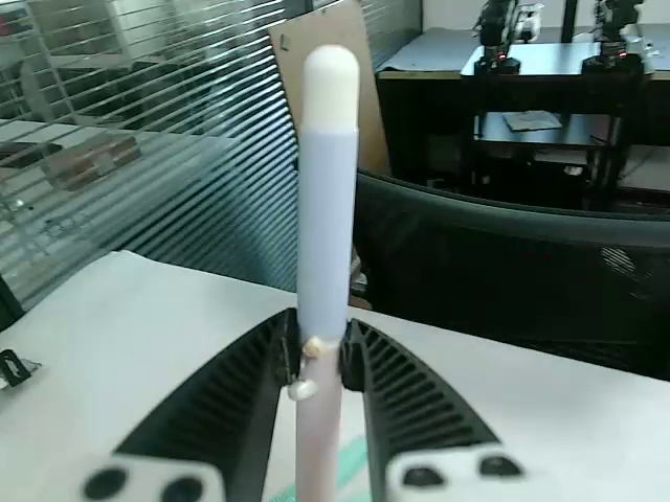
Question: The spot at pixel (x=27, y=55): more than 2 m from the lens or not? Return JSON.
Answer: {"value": false}

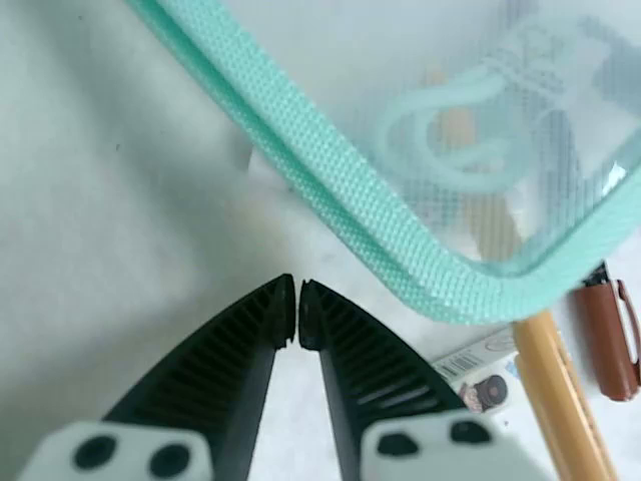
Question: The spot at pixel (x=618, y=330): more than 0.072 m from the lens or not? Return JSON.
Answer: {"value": true}

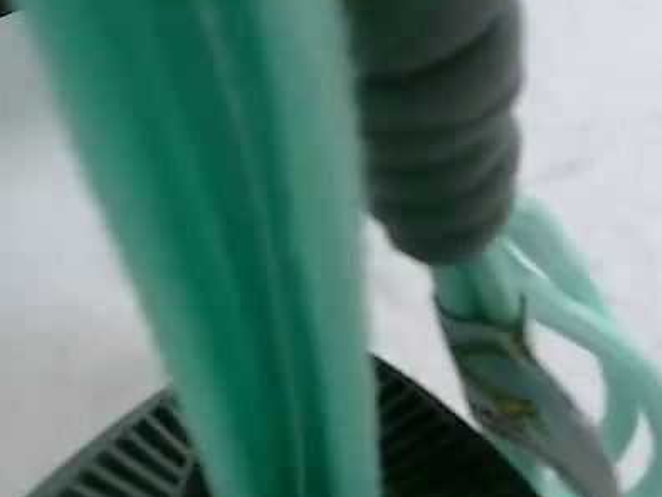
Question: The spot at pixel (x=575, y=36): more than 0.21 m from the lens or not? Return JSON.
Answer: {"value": true}

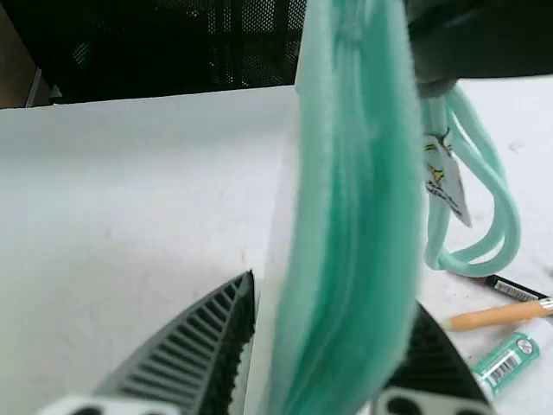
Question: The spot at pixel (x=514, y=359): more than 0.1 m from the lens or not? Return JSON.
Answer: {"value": true}

